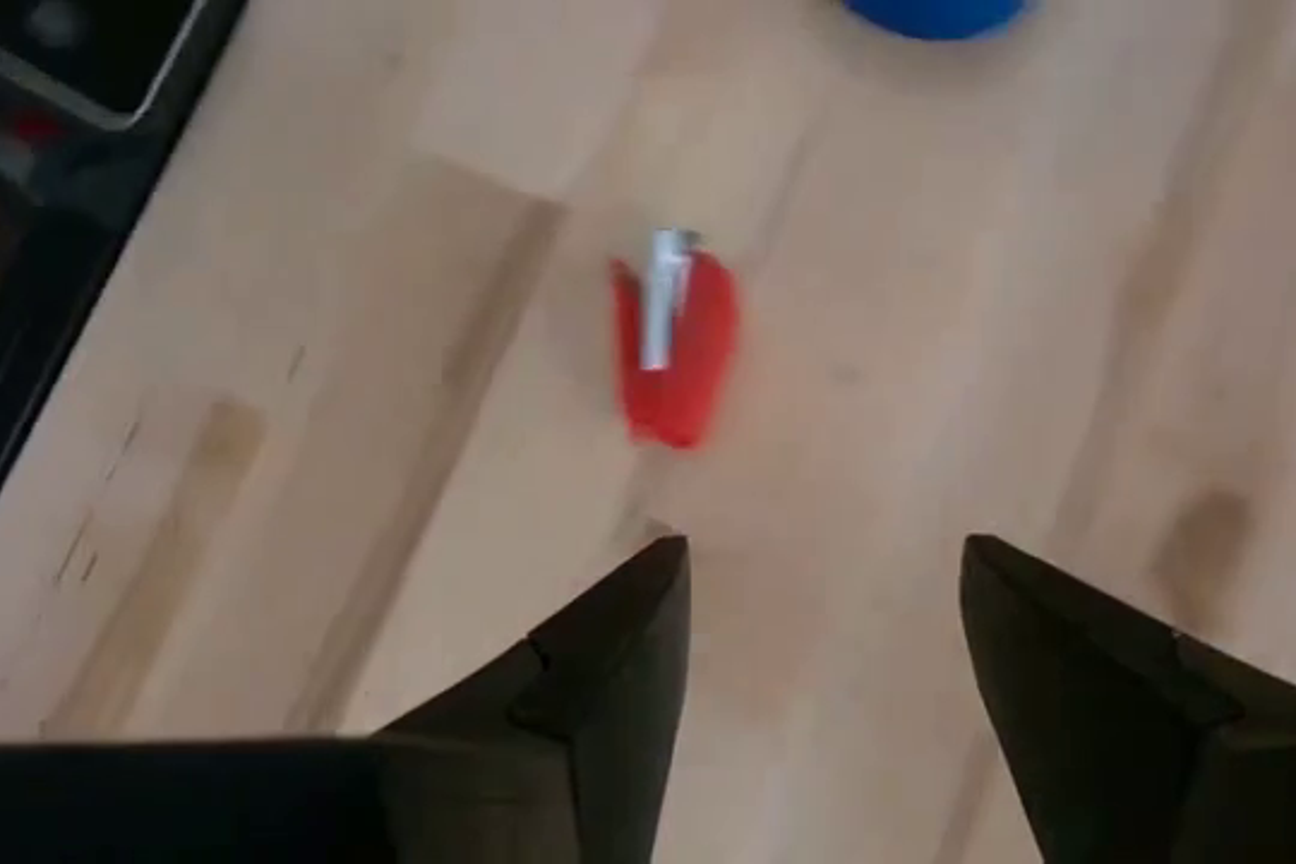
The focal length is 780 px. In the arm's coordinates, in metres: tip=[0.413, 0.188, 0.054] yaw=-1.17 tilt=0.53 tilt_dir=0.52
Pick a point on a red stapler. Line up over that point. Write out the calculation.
Red stapler: pixel (673, 344)
Spot straight below the gripper: (831, 562)
Offset right in the picture ≈ -0.033 m
Offset up in the picture ≈ 0.045 m
Picture right, in the arm's axes = (cos(yaw), sin(yaw)) = (cos(-1.17), sin(-1.17)) = (0.390, -0.921)
Picture up, in the arm's axes = (-sin(yaw), cos(yaw)) = (0.921, 0.390)
Move = offset right * picture right + offset up * picture up = -0.033 * (0.390, -0.921) + 0.045 * (0.921, 0.390) = (0.029, 0.048) m
Goal = tip + move = (0.413, 0.188) + (0.029, 0.048) = (0.442, 0.236) m
Length of the move = sqrt(0.029^2 + 0.048^2) = 0.056 m
Lined up already (within 0.02 m)? 0.056 >= 0.02, so no
